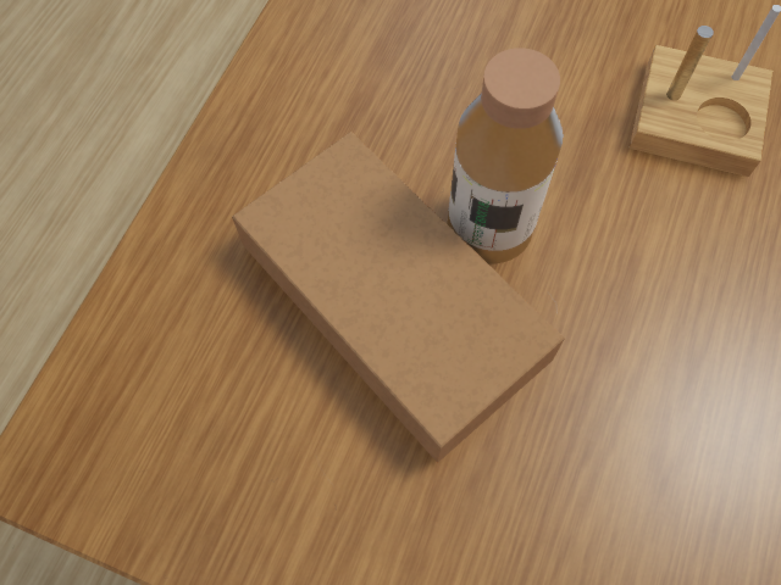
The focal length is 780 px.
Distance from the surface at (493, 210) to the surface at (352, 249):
0.070m
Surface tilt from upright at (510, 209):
0°
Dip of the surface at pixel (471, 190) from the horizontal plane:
90°
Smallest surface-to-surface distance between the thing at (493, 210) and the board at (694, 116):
0.071m
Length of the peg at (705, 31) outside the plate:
0.049m
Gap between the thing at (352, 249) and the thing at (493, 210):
0.007m
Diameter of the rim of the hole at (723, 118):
0.029m
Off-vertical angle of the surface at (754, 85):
90°
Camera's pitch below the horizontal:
66°
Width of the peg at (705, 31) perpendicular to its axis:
0.008m
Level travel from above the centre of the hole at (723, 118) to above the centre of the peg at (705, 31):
0.030m
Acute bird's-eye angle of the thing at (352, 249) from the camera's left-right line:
49°
